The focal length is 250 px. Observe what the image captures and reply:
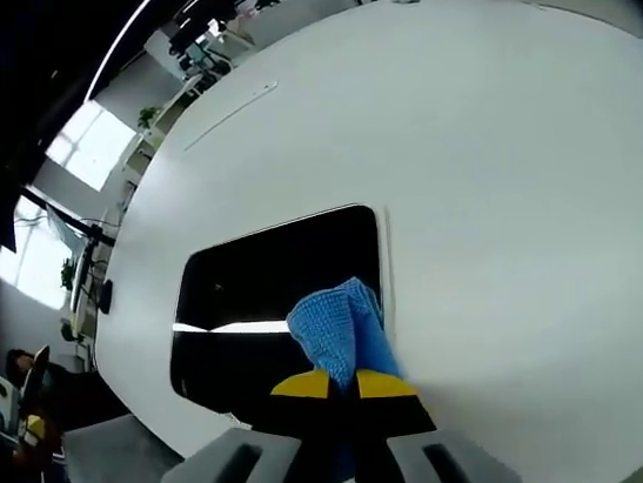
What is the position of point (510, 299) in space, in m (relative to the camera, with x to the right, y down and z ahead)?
(0.100, 0.029, 0.100)

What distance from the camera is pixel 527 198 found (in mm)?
115

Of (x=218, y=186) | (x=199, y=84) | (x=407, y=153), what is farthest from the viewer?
(x=199, y=84)

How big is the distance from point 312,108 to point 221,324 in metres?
0.264

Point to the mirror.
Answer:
(254, 288)

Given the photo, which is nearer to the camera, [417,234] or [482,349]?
[482,349]

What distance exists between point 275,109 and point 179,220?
223 mm

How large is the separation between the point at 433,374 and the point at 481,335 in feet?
0.107

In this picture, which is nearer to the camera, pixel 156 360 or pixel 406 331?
pixel 406 331

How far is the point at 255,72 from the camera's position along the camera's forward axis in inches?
22.37

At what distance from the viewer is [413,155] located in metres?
0.172

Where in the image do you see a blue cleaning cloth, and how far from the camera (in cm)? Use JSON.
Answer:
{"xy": [346, 334], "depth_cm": 9.5}

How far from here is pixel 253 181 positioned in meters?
0.263

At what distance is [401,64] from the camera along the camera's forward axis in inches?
9.68

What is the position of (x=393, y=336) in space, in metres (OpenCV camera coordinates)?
(0.039, 0.052, 0.124)

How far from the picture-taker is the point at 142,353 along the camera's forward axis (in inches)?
10.07

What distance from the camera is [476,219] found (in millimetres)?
128

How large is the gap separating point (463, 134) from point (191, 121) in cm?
83.4

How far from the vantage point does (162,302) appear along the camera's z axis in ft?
0.877
